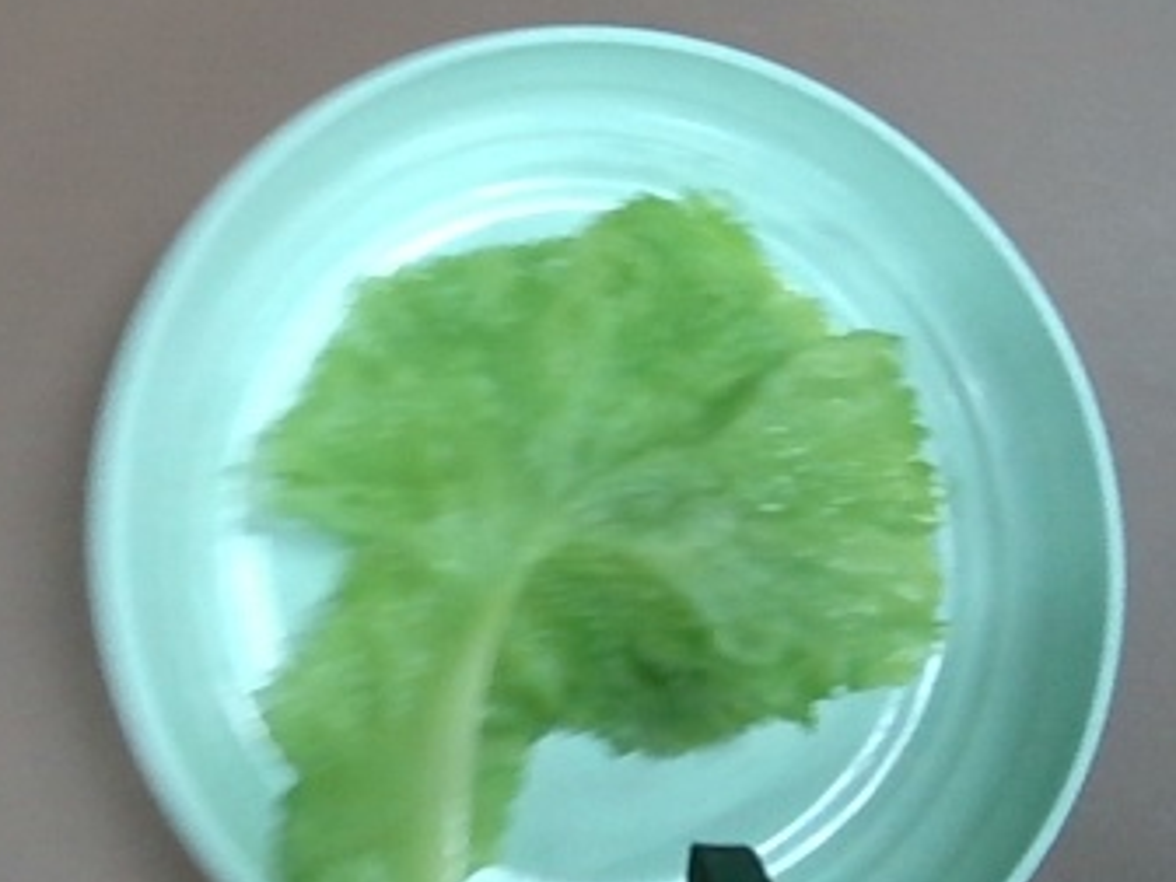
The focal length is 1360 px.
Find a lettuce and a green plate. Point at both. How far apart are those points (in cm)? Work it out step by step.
Lettuce: at (628, 502), depth ≈ 25.7 cm
Green plate: at (901, 817), depth ≈ 26.8 cm
Gap in the image plane ≈ 8.4 cm
Depth gap = 26.8 - 25.7 = 1.1 cm
Distance = √(gap in the image plane² + depth gap²) = √(8.4² + 1.1²) = 8.5 cm
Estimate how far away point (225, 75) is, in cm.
29.1
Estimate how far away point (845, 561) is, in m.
0.26
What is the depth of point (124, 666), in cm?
23.3
